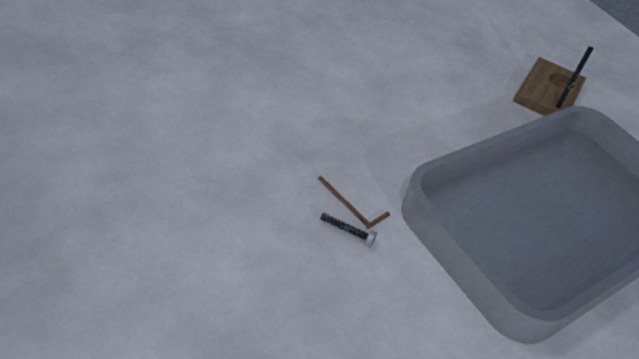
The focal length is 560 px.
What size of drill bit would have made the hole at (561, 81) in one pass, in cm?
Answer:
2.6 cm
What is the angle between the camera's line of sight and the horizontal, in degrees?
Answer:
46 degrees
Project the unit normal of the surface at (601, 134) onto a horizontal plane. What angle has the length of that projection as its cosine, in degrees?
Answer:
1 degree
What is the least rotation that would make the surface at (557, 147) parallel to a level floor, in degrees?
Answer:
0 degrees
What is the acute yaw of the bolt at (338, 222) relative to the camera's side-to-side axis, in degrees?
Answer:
27 degrees
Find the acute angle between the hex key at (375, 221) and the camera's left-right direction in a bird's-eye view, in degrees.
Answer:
50 degrees
